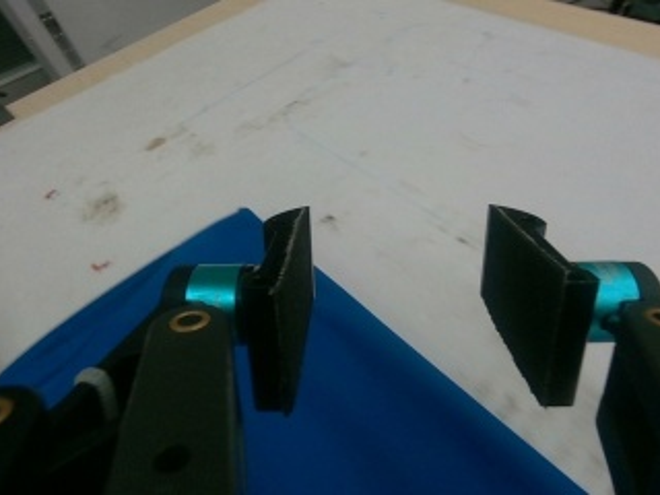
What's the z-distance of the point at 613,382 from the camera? ~7.2 cm
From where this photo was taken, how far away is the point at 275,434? ~18.2 cm
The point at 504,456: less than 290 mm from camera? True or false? True
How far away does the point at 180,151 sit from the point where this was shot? ~32.9 cm
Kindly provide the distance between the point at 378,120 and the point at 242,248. ~13.3 cm
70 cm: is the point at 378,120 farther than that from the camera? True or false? False
